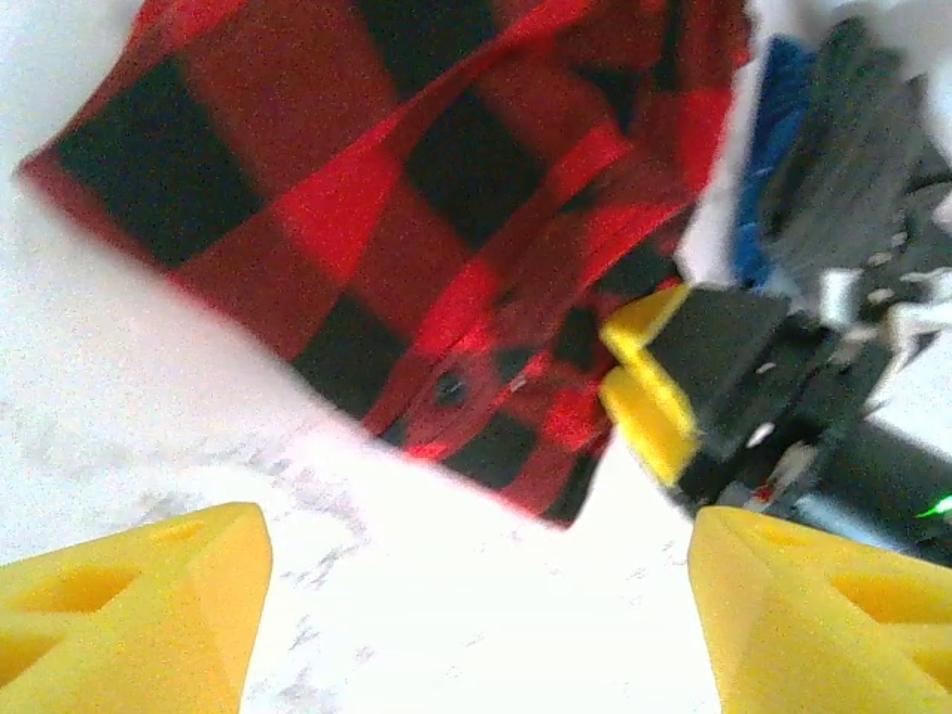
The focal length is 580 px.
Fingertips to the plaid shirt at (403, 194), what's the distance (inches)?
4.9 inches
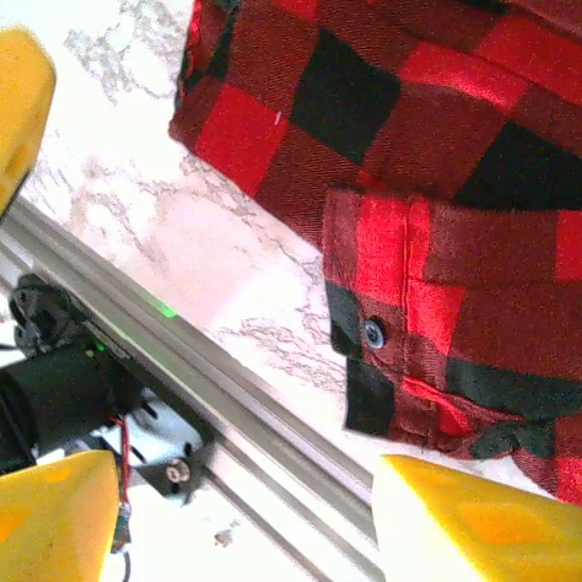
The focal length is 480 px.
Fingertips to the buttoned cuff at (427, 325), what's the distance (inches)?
3.9 inches
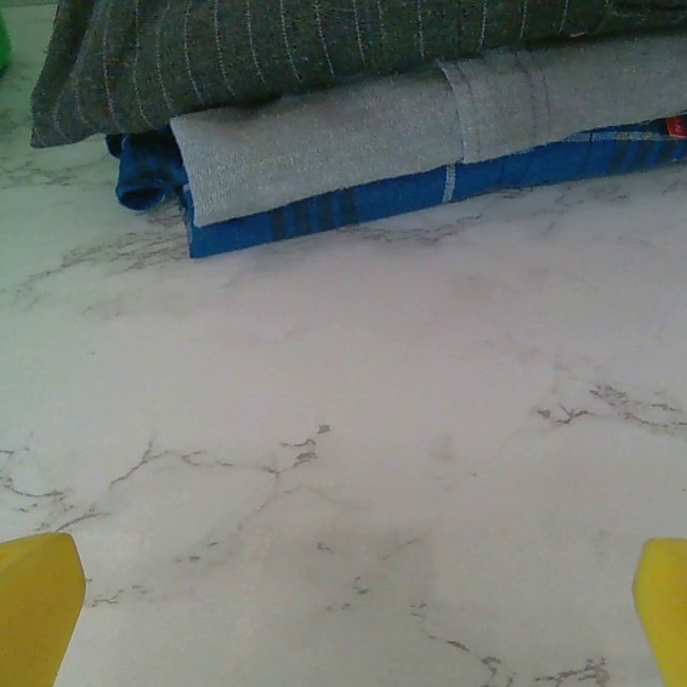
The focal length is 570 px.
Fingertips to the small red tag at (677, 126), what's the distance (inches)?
8.1 inches
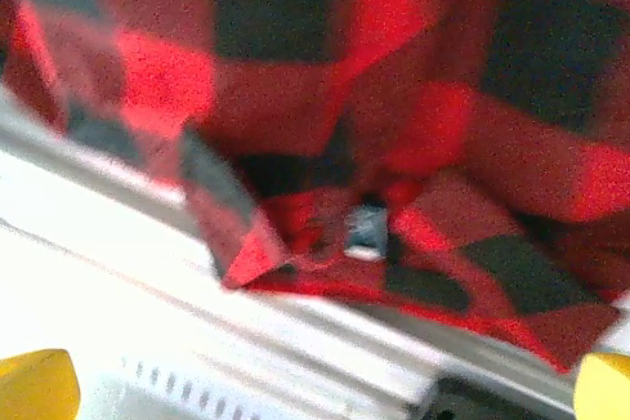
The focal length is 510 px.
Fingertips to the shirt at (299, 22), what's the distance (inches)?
3.9 inches
